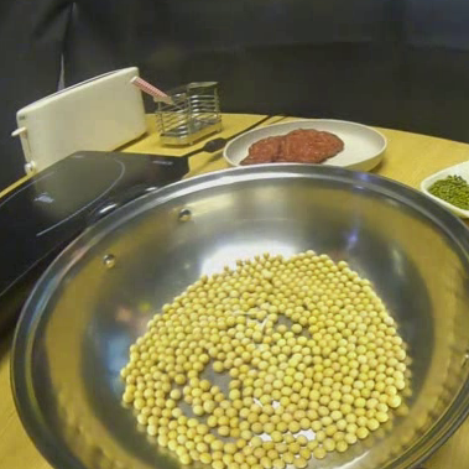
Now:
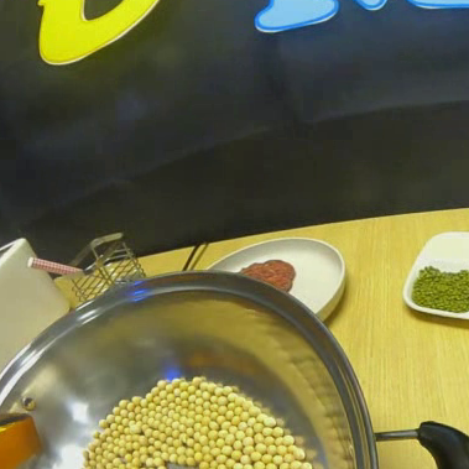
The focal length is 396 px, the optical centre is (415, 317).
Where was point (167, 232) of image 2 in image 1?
[260, 94]
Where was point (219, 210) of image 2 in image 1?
[306, 97]
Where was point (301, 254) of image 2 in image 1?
[354, 135]
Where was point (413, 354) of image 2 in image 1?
hidden
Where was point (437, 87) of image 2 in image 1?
out of view
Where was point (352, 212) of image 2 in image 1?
[420, 131]
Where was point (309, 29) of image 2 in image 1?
out of view
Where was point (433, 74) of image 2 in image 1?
out of view
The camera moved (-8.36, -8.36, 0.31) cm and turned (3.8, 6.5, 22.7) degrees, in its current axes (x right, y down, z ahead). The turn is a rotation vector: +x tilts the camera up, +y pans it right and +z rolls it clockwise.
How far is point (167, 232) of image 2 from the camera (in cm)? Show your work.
Match in image 1: (260, 94)
Lens distortion: too large to triangulate
Depth ≈ 57.5 cm
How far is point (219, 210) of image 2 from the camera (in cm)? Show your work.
Match in image 1: (306, 97)
Lens distortion: too large to triangulate
Depth ≈ 56.4 cm
